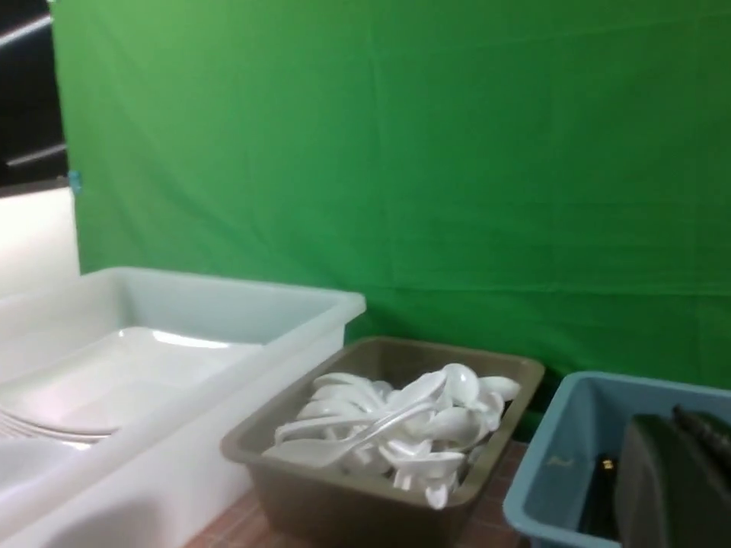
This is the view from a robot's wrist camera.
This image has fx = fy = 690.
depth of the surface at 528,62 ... 0.680 m
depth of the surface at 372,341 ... 0.814 m
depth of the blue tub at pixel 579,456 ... 0.665 m
